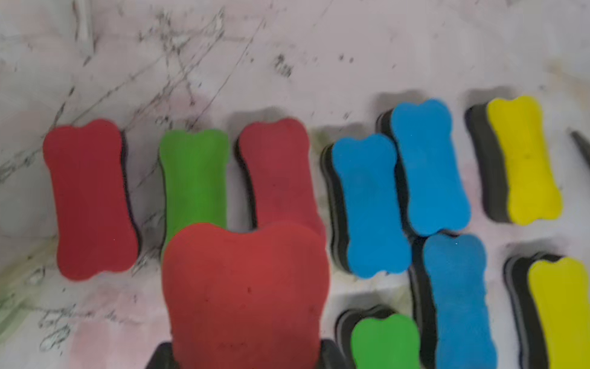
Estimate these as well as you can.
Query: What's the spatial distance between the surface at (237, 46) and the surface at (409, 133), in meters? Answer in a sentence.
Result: From the surface at (237, 46) to the surface at (409, 133) it is 0.110 meters.
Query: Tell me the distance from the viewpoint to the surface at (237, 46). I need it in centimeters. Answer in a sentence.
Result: The estimated depth of the surface at (237, 46) from the camera is 23.4 centimeters.
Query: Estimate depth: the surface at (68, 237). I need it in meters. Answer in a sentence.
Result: The surface at (68, 237) appears at a camera distance of 0.185 meters.
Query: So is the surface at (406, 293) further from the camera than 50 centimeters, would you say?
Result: no
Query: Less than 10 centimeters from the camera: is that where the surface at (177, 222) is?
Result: no
